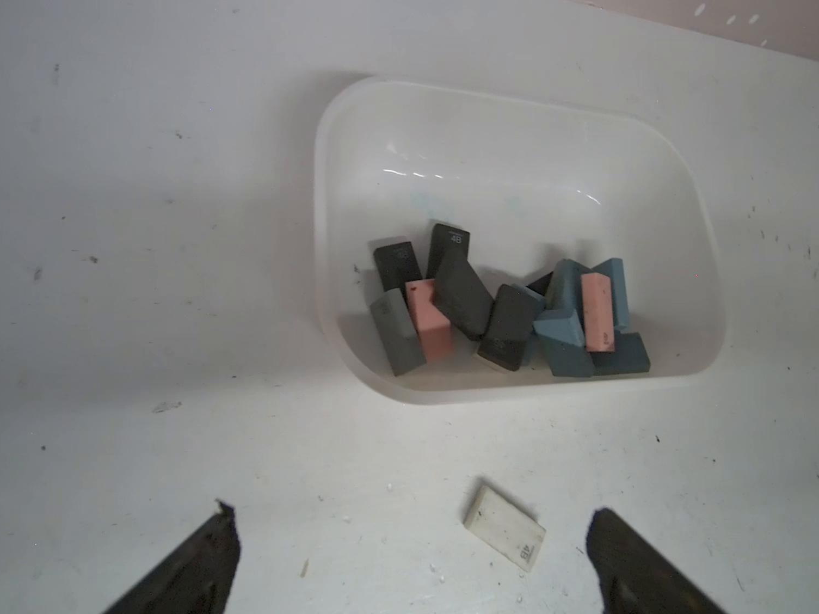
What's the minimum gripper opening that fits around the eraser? ~2.7 centimetres
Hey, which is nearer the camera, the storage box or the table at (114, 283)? the table
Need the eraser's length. ~4.8 centimetres
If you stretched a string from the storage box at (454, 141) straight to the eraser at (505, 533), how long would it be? ~22.6 centimetres
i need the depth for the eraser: ~21.2 centimetres
